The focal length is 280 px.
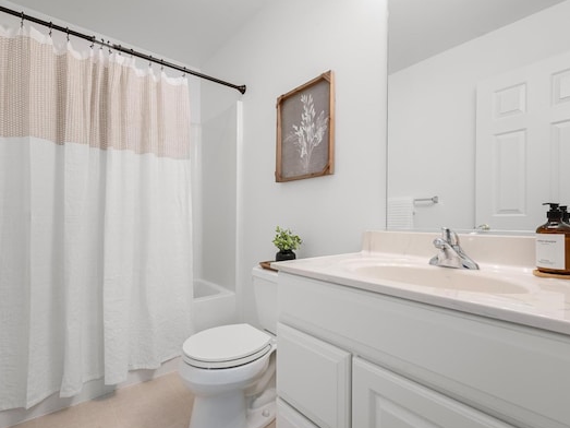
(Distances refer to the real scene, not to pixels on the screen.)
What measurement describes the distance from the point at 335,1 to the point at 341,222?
109 centimetres

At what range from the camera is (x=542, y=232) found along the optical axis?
2.64 ft

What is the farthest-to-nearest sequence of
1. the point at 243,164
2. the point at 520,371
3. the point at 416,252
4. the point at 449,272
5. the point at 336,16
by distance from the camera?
the point at 243,164 → the point at 336,16 → the point at 416,252 → the point at 449,272 → the point at 520,371

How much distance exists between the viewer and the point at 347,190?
4.49ft

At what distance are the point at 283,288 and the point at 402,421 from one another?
452mm

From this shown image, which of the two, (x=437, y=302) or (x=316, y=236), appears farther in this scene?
(x=316, y=236)

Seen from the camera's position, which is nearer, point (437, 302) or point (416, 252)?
point (437, 302)

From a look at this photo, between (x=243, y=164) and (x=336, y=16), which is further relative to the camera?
(x=243, y=164)

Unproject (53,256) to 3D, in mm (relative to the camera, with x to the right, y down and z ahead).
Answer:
(-1204, 219, 1370)

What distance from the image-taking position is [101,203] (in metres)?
1.57

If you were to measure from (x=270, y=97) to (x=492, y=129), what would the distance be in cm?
124

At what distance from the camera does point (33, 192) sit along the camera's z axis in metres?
1.28

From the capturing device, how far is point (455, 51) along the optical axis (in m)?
1.08

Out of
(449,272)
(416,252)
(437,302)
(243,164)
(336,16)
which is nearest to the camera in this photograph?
(437,302)

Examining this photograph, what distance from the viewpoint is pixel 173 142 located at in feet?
5.72

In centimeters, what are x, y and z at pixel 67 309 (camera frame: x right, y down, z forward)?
(-111, 49, 134)

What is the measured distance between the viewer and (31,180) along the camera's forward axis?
4.18 ft

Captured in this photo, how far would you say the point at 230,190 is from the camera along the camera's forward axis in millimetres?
2164

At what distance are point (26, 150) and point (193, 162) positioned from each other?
1.38 meters

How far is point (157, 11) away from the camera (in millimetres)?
1835

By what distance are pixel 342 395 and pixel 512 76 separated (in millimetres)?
1099

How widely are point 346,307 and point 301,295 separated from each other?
0.55 ft

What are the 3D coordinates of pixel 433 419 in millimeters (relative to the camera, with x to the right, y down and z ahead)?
(294, 412, 563)
